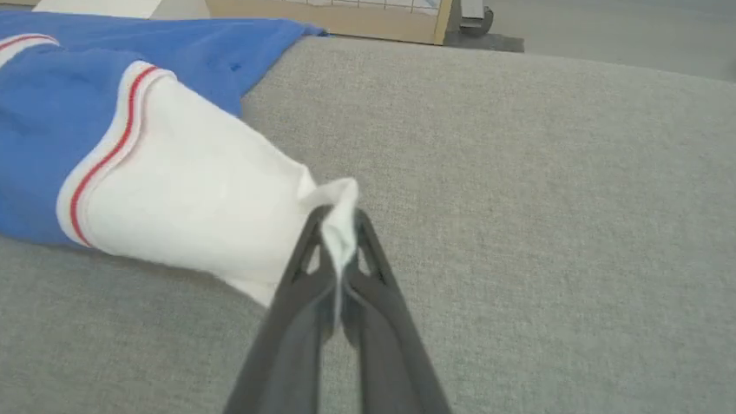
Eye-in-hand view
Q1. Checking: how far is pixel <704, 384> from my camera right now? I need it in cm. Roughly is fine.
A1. Pixel <704, 384> lies at roughly 19 cm from the camera.

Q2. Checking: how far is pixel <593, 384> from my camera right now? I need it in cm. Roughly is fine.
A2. Pixel <593, 384> lies at roughly 18 cm from the camera.

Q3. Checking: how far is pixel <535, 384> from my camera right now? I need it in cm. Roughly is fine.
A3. Pixel <535, 384> lies at roughly 18 cm from the camera.

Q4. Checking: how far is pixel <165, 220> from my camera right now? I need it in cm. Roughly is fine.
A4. Pixel <165, 220> lies at roughly 14 cm from the camera.

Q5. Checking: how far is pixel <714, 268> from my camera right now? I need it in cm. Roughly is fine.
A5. Pixel <714, 268> lies at roughly 22 cm from the camera.

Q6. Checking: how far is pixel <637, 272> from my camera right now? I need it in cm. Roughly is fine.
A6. Pixel <637, 272> lies at roughly 21 cm from the camera.

